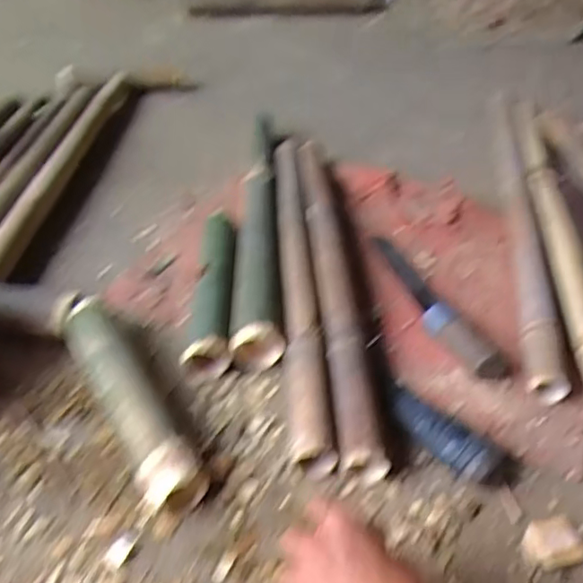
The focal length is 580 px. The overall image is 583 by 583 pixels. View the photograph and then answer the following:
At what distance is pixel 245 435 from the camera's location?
22.74 inches

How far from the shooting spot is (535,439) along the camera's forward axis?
566 mm

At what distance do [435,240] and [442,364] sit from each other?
233 millimetres

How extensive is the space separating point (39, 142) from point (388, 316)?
2.726ft

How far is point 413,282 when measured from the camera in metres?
0.75

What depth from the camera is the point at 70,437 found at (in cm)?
57.2

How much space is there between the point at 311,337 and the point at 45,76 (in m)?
1.57

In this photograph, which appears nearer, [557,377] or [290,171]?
[557,377]

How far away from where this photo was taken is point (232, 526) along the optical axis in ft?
1.66

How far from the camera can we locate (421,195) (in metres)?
0.88

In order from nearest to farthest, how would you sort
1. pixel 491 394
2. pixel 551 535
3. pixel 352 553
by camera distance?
pixel 352 553
pixel 551 535
pixel 491 394

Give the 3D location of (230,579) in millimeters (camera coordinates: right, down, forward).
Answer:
(-49, 233, 471)

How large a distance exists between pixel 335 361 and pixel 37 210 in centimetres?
45.3

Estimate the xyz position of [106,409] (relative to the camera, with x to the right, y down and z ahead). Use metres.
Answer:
(-0.184, 0.117, 0.579)

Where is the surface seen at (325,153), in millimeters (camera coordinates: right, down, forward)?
(60, -247, 1046)

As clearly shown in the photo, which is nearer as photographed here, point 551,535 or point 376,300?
point 551,535

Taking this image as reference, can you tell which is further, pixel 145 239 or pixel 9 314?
pixel 145 239

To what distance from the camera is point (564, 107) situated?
1.13 meters

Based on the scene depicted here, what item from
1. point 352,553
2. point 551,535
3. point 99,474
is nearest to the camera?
point 352,553

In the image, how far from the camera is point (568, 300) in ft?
2.19

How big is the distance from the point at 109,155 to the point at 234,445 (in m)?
0.70

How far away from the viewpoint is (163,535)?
49.8cm

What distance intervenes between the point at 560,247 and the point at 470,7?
3.301 feet
